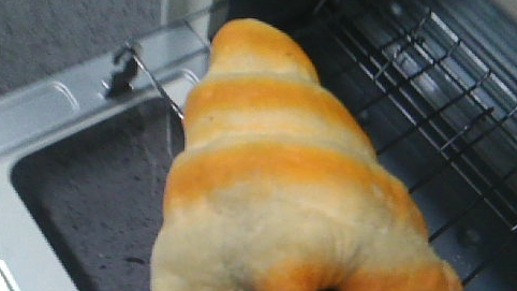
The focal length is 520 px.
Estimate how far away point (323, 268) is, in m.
0.10
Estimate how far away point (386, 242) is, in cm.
11.2
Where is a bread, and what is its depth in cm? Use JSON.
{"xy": [284, 211], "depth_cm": 10.4}
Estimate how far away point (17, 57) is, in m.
0.32
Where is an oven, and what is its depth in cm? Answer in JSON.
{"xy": [489, 99], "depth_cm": 35.9}
